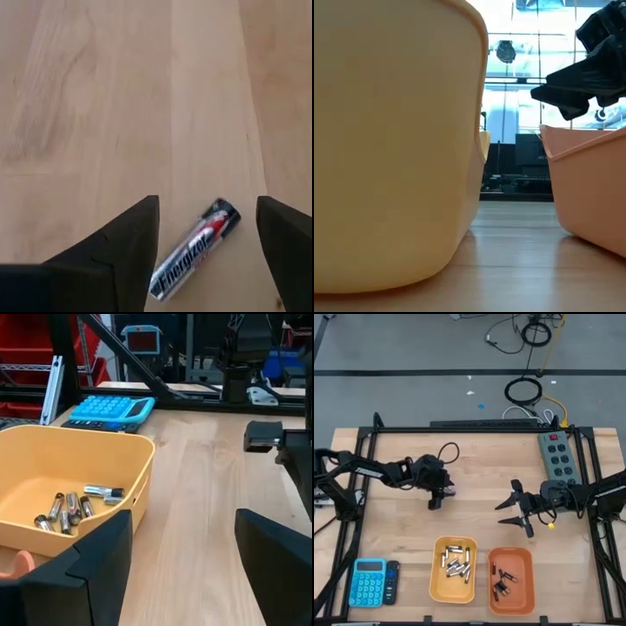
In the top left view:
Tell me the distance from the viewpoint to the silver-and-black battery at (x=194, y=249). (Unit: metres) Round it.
roughly 0.12 m
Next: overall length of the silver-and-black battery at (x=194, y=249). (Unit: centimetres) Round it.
roughly 5 cm
